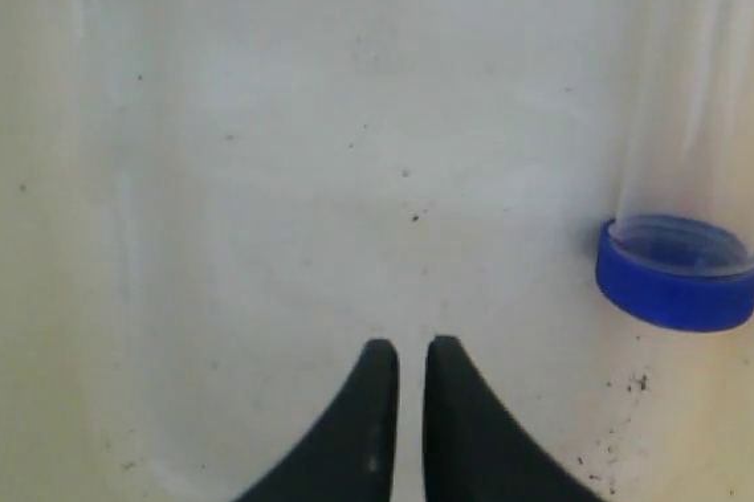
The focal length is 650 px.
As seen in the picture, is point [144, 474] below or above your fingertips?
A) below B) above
A
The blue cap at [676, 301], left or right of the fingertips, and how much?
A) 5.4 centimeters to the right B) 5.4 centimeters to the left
A
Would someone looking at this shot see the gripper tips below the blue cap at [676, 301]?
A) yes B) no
A
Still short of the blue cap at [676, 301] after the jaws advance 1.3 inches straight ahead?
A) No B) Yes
A
